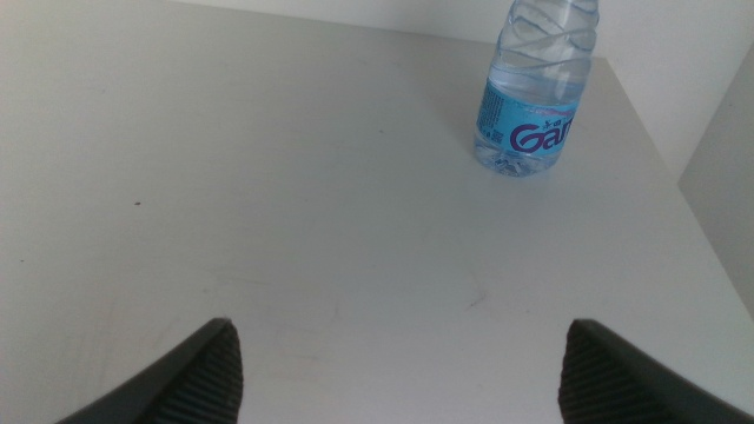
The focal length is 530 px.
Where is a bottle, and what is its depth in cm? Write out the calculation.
Pixel: (540, 65)
Edge pixels: (490, 70), (580, 95)
Apparent size = sqrt((580 - 490)^2 + (95 - 70)^2) = 93 px
Physical size: about 6.2 cm
Distance = focal length * physical size / apparent size = 530 * 6.2 / 93 = 35.3 cm
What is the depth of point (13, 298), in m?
0.270
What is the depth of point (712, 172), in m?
0.592
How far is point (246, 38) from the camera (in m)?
0.538
